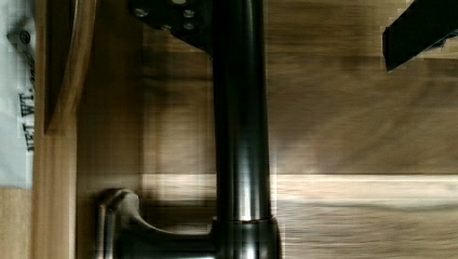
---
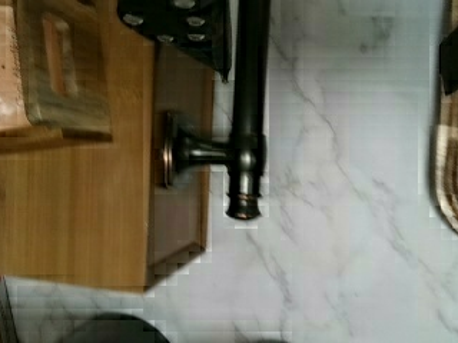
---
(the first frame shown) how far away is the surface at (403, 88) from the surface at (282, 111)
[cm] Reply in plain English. I get 7.8 cm.
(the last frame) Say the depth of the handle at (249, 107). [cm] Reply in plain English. Its depth is about 28.3 cm.
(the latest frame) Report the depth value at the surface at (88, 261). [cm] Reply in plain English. I'd say 26.7 cm.
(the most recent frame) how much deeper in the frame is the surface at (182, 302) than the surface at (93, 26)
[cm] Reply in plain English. Estimated 13.7 cm.
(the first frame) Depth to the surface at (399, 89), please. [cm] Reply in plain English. Approximately 20.6 cm.
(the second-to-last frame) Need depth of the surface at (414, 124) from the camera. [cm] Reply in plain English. It's about 20.5 cm away.
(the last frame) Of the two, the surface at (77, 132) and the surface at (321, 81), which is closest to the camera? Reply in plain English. That's the surface at (77, 132).
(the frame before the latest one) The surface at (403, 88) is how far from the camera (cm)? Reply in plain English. About 20.7 cm from the camera.
